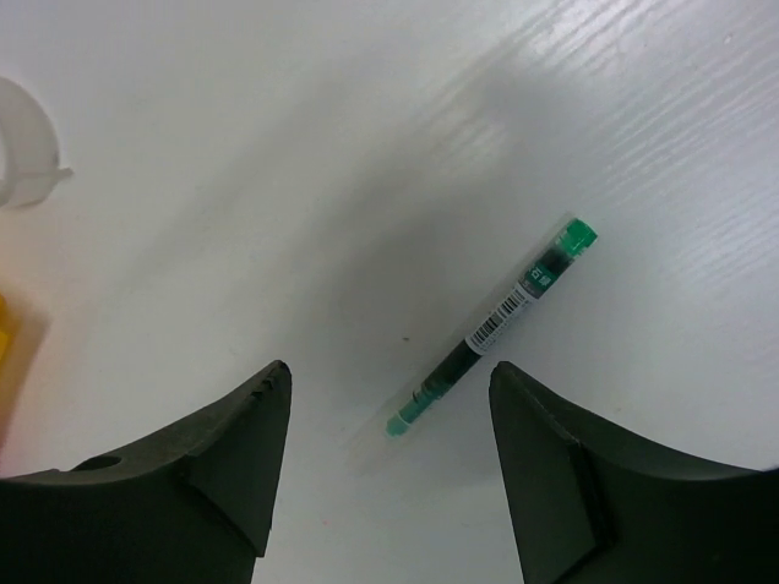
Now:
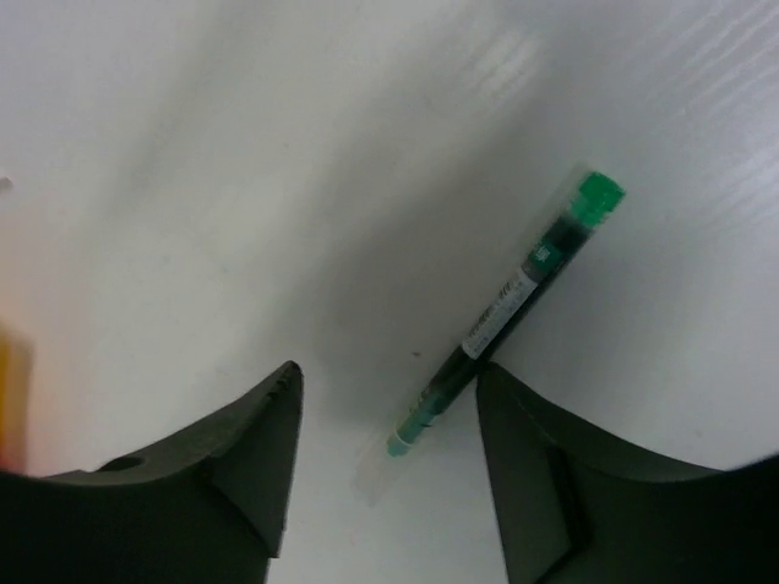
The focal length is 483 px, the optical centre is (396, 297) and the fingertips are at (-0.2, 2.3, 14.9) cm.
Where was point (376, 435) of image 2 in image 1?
[370, 413]
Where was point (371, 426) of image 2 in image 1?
[367, 406]
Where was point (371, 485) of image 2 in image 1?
[364, 462]
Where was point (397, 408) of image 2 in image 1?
[395, 391]
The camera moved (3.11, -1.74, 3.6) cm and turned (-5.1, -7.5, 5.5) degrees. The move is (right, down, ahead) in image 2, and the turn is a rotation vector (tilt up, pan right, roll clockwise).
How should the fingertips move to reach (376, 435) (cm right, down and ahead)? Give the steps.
In image 1: (370, 413)
Lens distortion: small
Corrected for the turn = (370, 413) rotated by (5.1, 7.5, -5.5) degrees = (442, 368)
Disparity in y = 368 - 435 = -67 px
Pixels from centre = 368 - 297 = 71 px
Depth = (focal length × move down - pixels from centre × move ahead) / disparity = (483 × (-1.74) - 71 × 3.6) / (-67) = (-840.42 - 255.6) / (-67) = -1096.02 / (-67) = 16.4 cm
Right of the camera = (x - centre x) × depth / focal length = (376 - 396) × 16.4 / 483 = -0.7 cm
Down from the camera = (y - centre y) × depth / focal length = (435 - 297) × 16.4 / 483 = 4.7 cm
From the fingertips = (right, down, depth) - fingertips = (-0.7, 4.7, 16.4) - (-0.2, 2.3, 14.9) = (-0.5, 2.4, 1.5) cm
Between the fingers? no
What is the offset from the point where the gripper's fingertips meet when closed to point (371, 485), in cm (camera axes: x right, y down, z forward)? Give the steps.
In image 1: (364, 462)
Lens distortion: small
Corrected for the turn = (364, 462) rotated by (5.1, 7.5, -5.5) degrees = (441, 415)
Disparity in x = 441 - 371 = 70 px
Pixels from centre = 441 - 396 = 45 px
Depth = (focal length × move right - pixels from centre × move ahead) / disparity = (483 × 3.11 - 45 × 3.6) / 70 = (1502.13 - 162) / 70 = 1340.13 / 70 = 19.1 cm
Right of the camera = (x - centre x) × depth / focal length = (371 - 396) × 19.1 / 483 = -1.0 cm
Down from the camera = (y - centre y) × depth / focal length = (485 - 297) × 19.1 / 483 = 7.4 cm
From the fingertips = (right, down, depth) - fingertips = (-1.0, 7.4, 19.1) - (-0.2, 2.3, 14.9) = (-0.8, 5.1, 4.2) cm
Between the fingers? no
